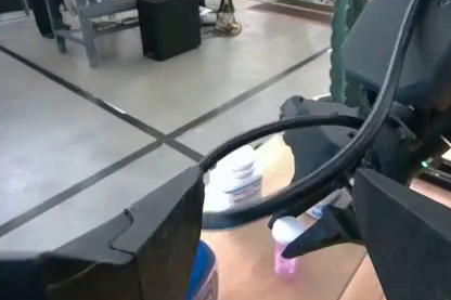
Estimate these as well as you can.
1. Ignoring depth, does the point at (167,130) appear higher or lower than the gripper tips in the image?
Higher.
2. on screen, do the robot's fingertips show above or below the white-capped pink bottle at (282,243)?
Above.
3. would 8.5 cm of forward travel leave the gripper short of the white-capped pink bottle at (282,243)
Yes.
